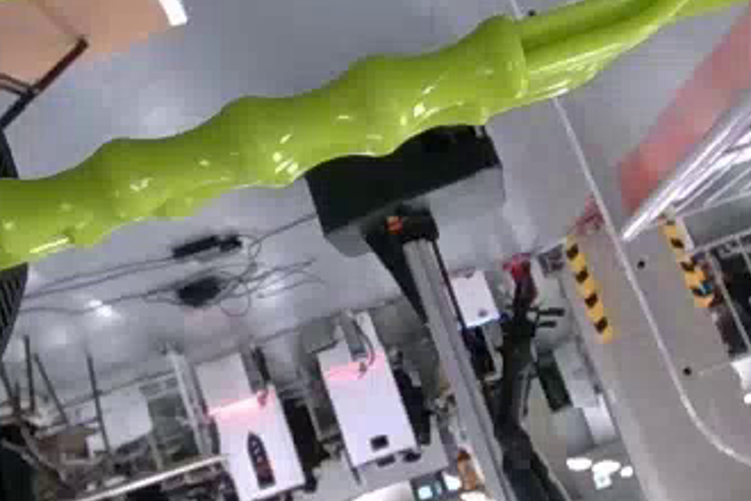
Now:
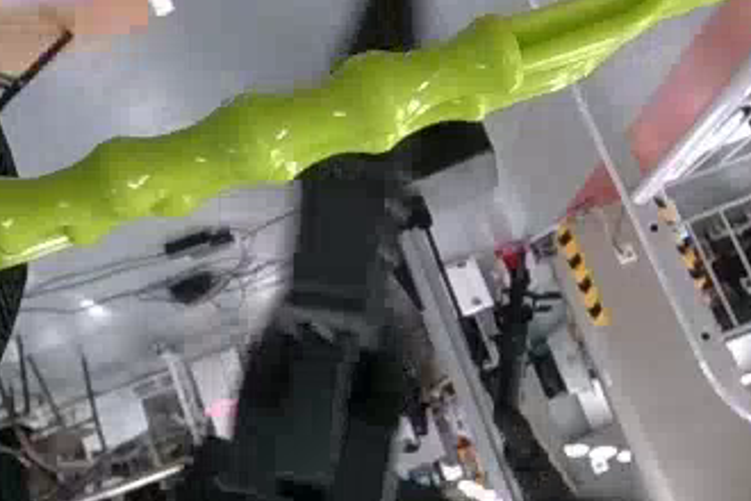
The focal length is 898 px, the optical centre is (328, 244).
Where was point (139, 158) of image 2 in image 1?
moved
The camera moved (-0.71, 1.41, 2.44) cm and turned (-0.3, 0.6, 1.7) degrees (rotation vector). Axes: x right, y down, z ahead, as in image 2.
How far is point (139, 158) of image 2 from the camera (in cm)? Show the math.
Match in image 1: it moved, so can't triangulate
Estimated depth ≈ 15.4 cm
